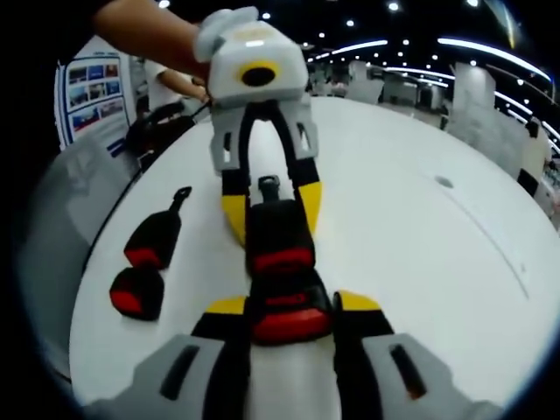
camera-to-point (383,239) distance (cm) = 16.2
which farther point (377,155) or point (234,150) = point (377,155)
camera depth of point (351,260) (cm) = 14.8
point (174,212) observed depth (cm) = 18.6
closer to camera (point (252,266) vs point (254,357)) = point (254,357)
